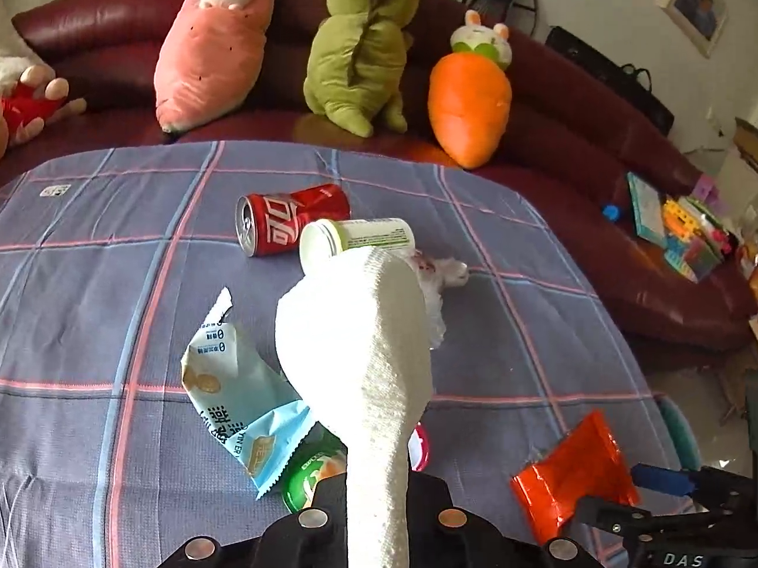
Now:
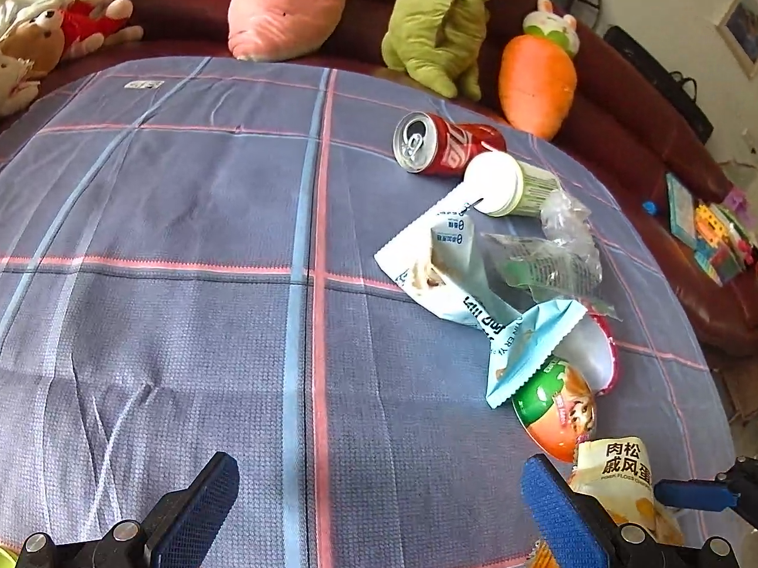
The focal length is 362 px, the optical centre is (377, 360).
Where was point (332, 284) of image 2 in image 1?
[140, 395]
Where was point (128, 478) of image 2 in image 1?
[19, 534]
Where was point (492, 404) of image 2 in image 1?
[258, 494]
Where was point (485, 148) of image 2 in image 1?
[315, 215]
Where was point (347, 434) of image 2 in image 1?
[130, 517]
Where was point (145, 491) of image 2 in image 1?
[27, 543]
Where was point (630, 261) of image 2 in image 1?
[541, 289]
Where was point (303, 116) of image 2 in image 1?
[168, 211]
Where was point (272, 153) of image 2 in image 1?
[127, 264]
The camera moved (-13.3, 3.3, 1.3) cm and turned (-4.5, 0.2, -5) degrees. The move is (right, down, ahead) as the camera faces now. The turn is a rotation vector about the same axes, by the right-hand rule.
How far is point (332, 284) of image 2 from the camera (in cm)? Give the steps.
Same point in image 1: (140, 395)
Lens distortion: too large to triangulate
Estimated depth ≈ 18.6 cm
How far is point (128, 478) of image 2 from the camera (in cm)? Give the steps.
Same point in image 1: (19, 534)
Lens distortion: too large to triangulate
Estimated depth ≈ 10.8 cm
